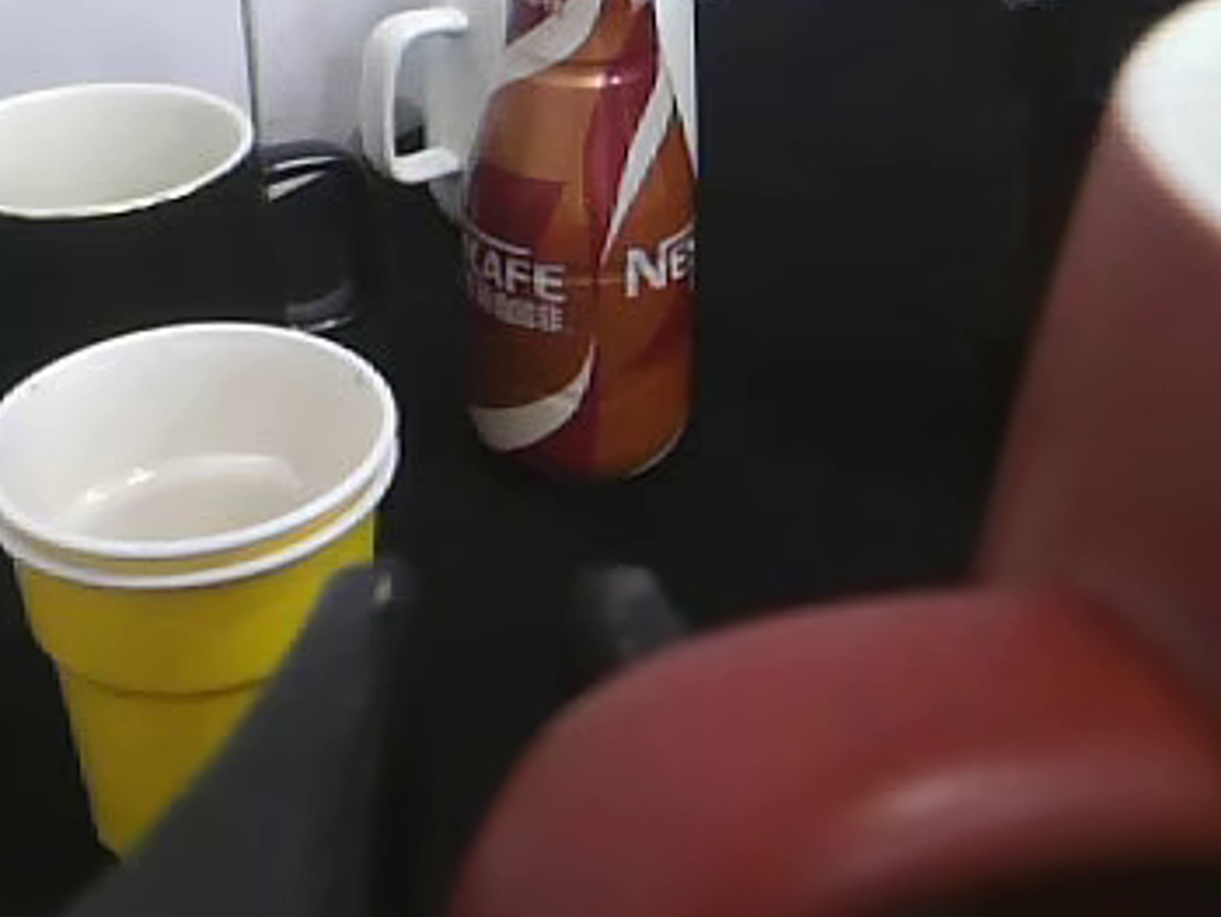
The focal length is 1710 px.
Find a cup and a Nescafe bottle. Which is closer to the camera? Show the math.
Cup: at (183, 479), depth ≈ 32.9 cm
Nescafe bottle: at (584, 183), depth ≈ 39.3 cm
Depths: 32.9 < 39.3
Answer: cup
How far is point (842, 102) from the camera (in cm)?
65.6
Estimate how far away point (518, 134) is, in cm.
39.7
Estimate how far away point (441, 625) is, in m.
0.38
